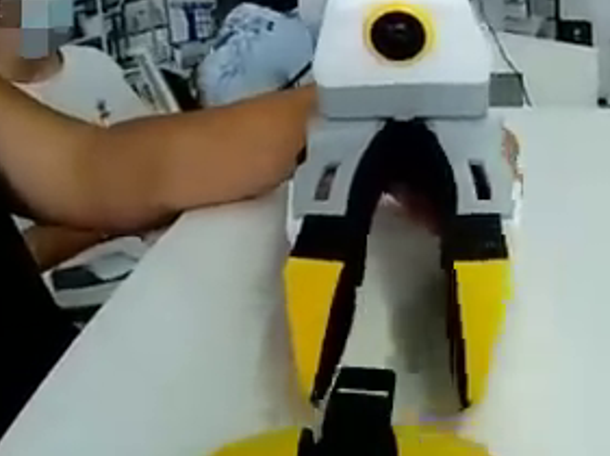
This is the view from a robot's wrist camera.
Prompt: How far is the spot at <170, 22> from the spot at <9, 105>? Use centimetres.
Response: 613.6 centimetres

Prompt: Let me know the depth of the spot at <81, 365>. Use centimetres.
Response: 19.7 centimetres

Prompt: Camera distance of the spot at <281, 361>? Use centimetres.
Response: 19.0 centimetres

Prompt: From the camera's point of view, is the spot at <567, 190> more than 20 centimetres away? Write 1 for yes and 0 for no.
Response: 1

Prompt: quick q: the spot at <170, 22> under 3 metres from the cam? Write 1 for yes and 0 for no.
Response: 0

